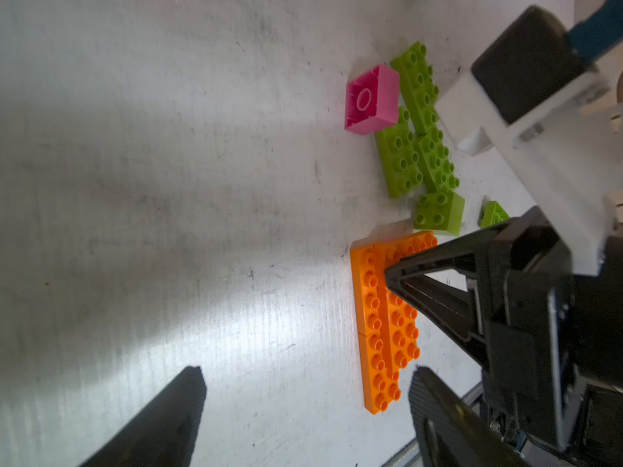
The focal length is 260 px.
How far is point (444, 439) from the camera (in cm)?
7.4
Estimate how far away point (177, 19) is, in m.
0.128
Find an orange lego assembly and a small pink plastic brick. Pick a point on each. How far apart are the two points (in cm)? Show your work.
Orange lego assembly: pixel (385, 316), depth ≈ 19.9 cm
Small pink plastic brick: pixel (372, 91), depth ≈ 17.0 cm
Offset in the image plane ≈ 14.7 cm
Depth offset = 19.9 - 17.0 = 2.9 cm
Distance = √(offset in the image plane² + depth offset²) = √(14.7² + 2.9²) = 15.0 cm
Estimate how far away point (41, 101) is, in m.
0.104
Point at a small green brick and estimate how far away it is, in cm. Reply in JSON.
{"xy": [398, 156], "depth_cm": 20.8}
